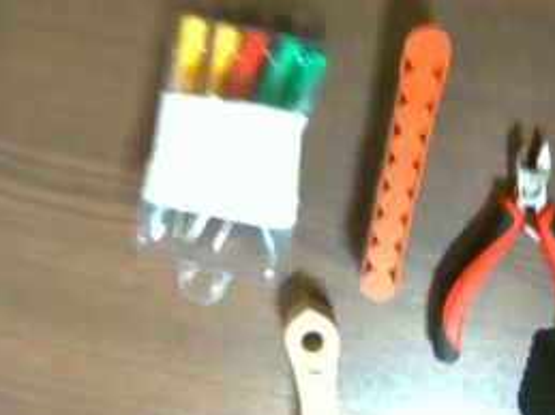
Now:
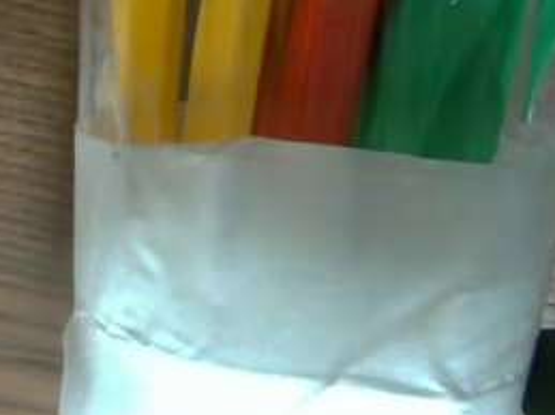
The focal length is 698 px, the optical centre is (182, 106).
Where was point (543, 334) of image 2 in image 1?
on the gripper
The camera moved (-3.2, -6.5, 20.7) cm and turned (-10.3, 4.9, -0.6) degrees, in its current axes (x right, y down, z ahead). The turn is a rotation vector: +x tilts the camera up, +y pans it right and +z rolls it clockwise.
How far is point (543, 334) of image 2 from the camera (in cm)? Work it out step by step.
Match in image 1: it moves with the camera, so can't triangulate
Estimated depth ≈ 9.0 cm
